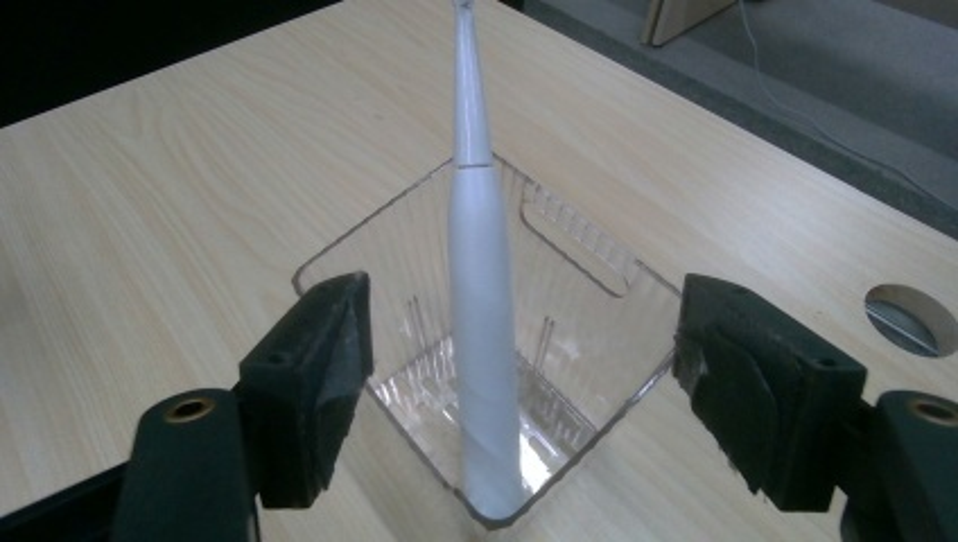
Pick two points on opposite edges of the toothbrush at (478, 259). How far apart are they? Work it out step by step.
Real span ≈ 2.2 cm
Opposite edges: (450, 261), (508, 257)
Span in the image = √((508 − 450)² + (261 − 257)²) = 58 px
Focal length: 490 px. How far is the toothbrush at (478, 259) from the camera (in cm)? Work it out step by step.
Depth = focal length × real span / span in the image = 490 × 2.2 / 58 = 18.6 cm
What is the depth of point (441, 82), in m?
0.421
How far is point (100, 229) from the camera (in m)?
0.325
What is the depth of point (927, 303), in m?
0.294
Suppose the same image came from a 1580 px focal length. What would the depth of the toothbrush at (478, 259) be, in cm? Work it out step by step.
Depth = focal length × real span / span in the image = 1580 × 2.2 / 58 = 59.9 cm
